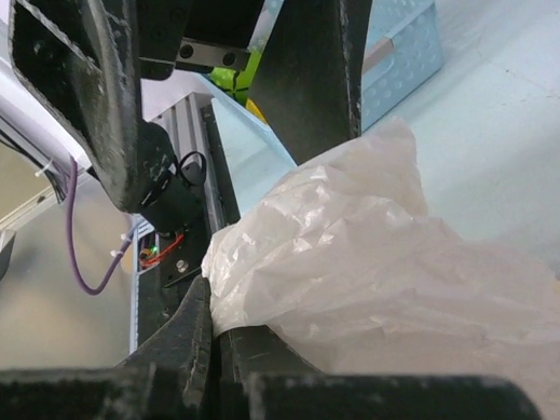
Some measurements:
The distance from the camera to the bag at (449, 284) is 106 millimetres.
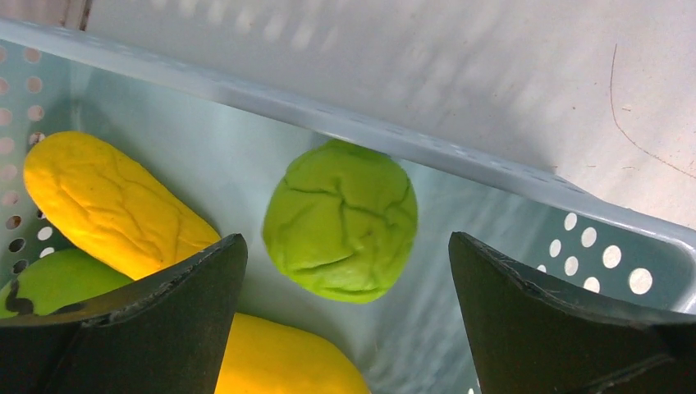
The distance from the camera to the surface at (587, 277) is 140 millimetres.
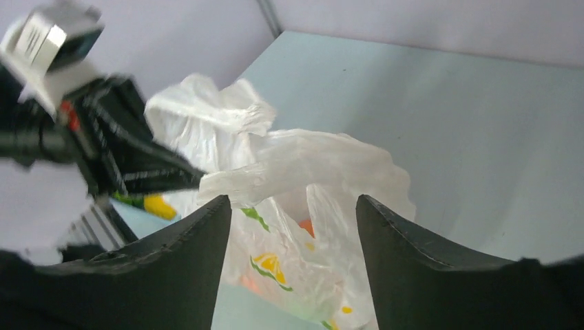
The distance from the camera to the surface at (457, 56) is 613 millimetres.
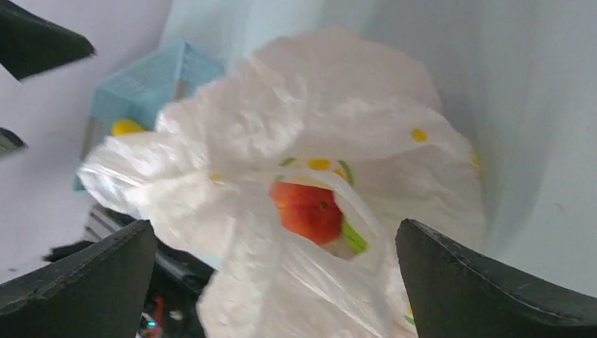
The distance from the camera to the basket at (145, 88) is 723 millimetres.
